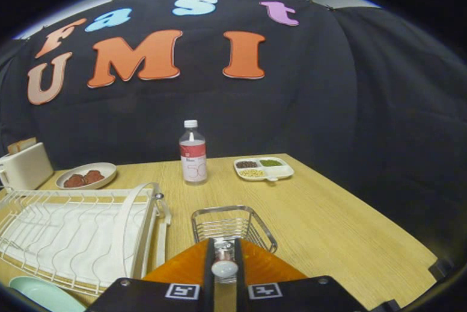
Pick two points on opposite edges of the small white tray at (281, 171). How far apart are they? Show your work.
True size ≈ 16.9 cm
Edges: (234, 168), (292, 168)
Size in the image = 292 - 234 = 58 px
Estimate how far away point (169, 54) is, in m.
0.506
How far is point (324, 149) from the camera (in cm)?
71.3
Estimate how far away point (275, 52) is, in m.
0.539
